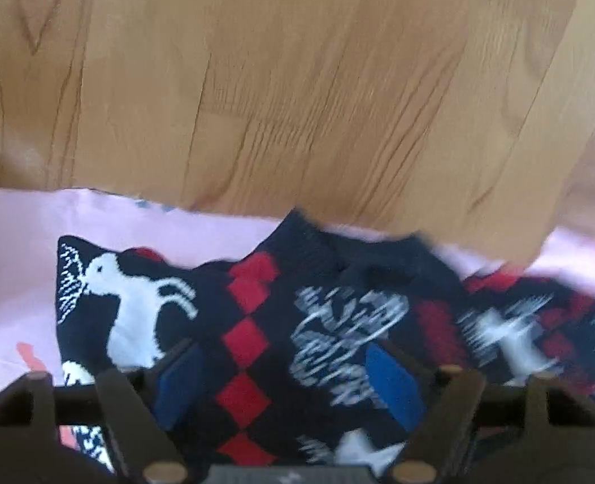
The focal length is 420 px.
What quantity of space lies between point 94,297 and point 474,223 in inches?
12.89

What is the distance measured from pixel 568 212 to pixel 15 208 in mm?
504

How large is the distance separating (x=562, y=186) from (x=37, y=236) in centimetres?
45.1

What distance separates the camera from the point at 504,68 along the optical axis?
0.28 m

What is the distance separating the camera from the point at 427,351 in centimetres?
23.4

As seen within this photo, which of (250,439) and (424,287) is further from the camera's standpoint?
(424,287)

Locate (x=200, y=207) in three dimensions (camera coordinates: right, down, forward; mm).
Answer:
(-74, -27, 318)

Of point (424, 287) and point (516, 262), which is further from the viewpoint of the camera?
point (516, 262)

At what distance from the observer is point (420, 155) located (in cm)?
32.4

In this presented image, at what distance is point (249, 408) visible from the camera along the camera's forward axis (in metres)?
0.18

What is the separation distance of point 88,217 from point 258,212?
0.13 metres

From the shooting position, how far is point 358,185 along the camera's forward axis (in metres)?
0.33

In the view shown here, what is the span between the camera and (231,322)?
0.21 metres

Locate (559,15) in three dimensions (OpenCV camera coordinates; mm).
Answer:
(209, -181, 252)

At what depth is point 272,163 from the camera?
0.31 meters

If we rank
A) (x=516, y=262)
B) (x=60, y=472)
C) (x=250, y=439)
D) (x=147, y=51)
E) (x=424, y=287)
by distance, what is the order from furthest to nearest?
(x=516, y=262) > (x=424, y=287) > (x=147, y=51) > (x=250, y=439) > (x=60, y=472)

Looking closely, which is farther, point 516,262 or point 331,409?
point 516,262

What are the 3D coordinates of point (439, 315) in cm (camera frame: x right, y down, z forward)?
(9.4, 4.9, 26.6)

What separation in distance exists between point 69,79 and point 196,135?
101mm

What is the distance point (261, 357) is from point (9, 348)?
0.430 feet

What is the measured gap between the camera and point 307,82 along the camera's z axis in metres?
0.28

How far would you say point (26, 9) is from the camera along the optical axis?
0.666 ft

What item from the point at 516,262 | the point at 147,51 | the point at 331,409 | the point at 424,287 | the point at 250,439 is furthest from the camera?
the point at 516,262
